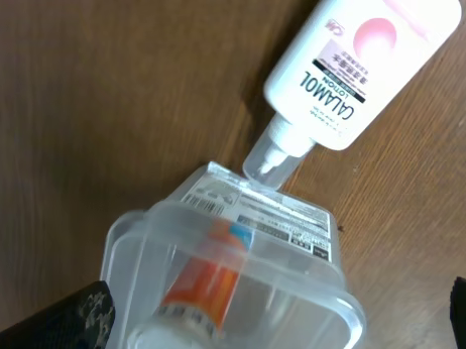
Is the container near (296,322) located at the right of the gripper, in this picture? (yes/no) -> Yes.
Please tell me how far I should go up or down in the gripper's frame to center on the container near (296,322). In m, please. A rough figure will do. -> Down: 0.06m.
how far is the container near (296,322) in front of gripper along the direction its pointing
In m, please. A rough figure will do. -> 0.04m.
